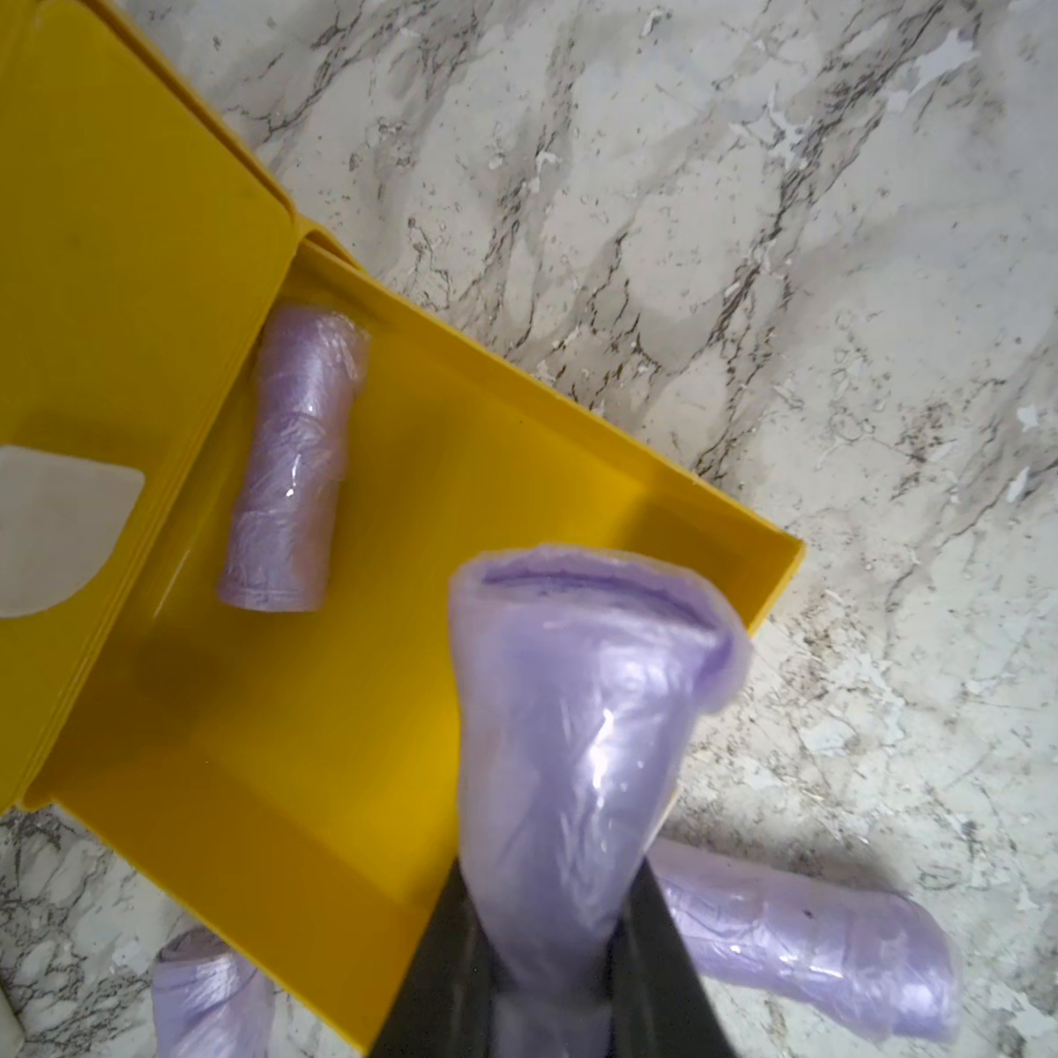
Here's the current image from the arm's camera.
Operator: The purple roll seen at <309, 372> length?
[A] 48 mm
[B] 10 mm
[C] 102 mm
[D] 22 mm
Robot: C
